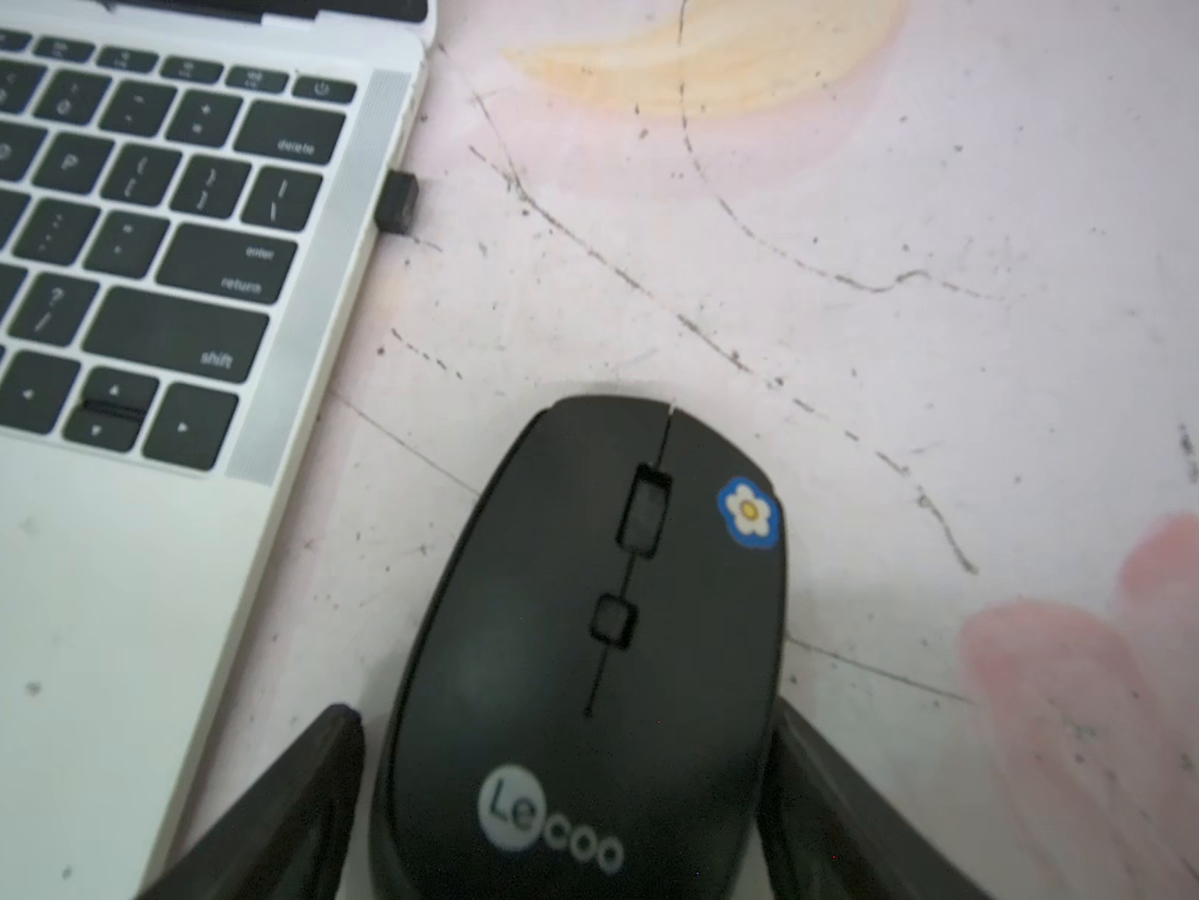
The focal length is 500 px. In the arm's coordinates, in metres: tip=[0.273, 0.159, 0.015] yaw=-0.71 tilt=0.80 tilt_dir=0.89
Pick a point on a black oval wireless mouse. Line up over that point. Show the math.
Black oval wireless mouse: at (599, 593)
Where the gripper would land: (552, 727)
Offset right in the picture: about 0.008 m
Offset up in the picture: about 0.021 m
Picture right, in the arm's axes = (cos(yaw), sin(yaw)) = (cos(-0.71), sin(-0.71)) = (0.758, -0.652)
Picture up, in the arm's axes = (-sin(yaw), cos(yaw)) = (0.652, 0.758)
Move = offset right * picture right + offset up * picture up = 0.008 * (0.758, -0.652) + 0.021 * (0.652, 0.758) = (0.020, 0.011) m
New position = tip + move = (0.273, 0.159) + (0.020, 0.011) = (0.293, 0.170) m
Length of the move = sqrt(0.020^2 + 0.011^2) = 0.023 m
Already lined up (within 0.02 m)? 0.023 >= 0.02, so no
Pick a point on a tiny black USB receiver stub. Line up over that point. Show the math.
Tiny black USB receiver stub: at (398, 202)
Where the gripper would land: (552, 727)
Offset right in the picture: about -0.038 m
Offset up in the picture: about 0.107 m
Picture right, in the arm's axes = (cos(yaw), sin(yaw)) = (cos(-0.71), sin(-0.71)) = (0.758, -0.652)
Picture up, in the arm's axes = (-sin(yaw), cos(yaw)) = (0.652, 0.758)
Move = offset right * picture right + offset up * picture up = -0.038 * (0.758, -0.652) + 0.107 * (0.652, 0.758) = (0.041, 0.106) m
New position = tip + move = (0.273, 0.159) + (0.041, 0.106) = (0.314, 0.265) m
Length of the move = sqrt(0.041^2 + 0.106^2) = 0.114 m
Already lined up (within 0.02 m)? 0.114 >= 0.02, so no
